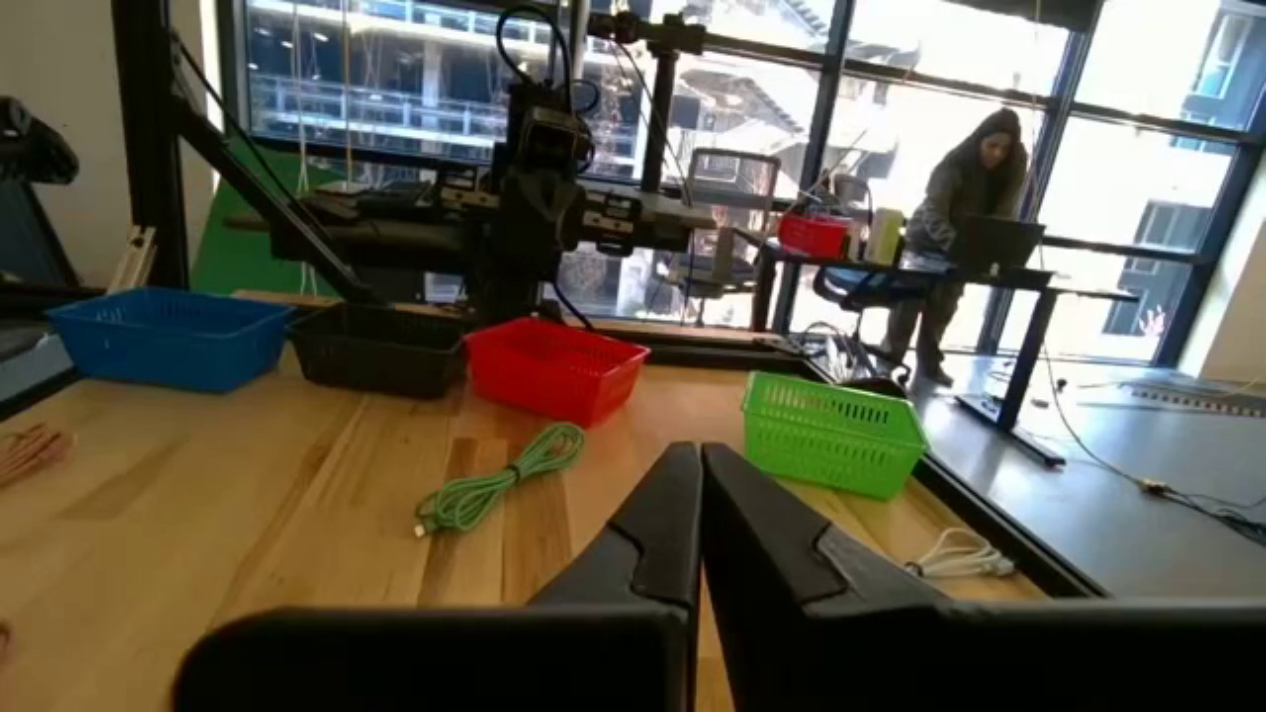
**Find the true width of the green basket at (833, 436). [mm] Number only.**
142

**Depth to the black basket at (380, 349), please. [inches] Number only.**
22.9

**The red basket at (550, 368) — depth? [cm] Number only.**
58.0

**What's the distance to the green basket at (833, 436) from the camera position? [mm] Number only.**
522

